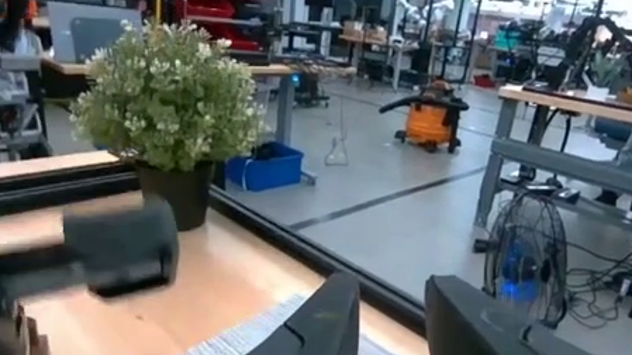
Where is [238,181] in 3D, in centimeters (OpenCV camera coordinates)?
(-49.8, 2.7, 301.8)

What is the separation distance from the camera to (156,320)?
377mm

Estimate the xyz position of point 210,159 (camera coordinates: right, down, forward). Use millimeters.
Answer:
(-106, -17, 472)

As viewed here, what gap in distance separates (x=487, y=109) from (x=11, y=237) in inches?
194.08

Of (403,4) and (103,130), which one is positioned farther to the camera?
(403,4)

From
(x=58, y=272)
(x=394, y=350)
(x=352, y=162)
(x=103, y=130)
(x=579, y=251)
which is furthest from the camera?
(x=352, y=162)

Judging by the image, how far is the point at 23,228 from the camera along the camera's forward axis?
19.57 inches

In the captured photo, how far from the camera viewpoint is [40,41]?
2004 mm

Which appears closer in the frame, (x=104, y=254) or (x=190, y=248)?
(x=104, y=254)

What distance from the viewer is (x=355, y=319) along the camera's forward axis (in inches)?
3.32

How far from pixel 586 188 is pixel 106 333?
2.930 m

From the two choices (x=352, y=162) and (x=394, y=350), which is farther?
(x=352, y=162)

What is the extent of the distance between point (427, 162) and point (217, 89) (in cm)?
356.3

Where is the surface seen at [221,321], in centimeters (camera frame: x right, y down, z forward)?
(-7.9, 12.1, 38.1)

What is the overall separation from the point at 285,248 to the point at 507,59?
15.454 ft

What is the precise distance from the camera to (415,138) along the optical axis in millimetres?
4159

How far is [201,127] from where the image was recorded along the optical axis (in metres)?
0.447

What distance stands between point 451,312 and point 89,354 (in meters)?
0.334

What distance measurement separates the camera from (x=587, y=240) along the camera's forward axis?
8.671ft

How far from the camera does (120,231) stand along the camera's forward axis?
0.161 meters

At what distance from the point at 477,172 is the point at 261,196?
6.244 feet

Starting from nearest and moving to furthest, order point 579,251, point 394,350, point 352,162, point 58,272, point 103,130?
point 58,272 < point 394,350 < point 103,130 < point 579,251 < point 352,162

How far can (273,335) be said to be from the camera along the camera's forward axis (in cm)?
7.1
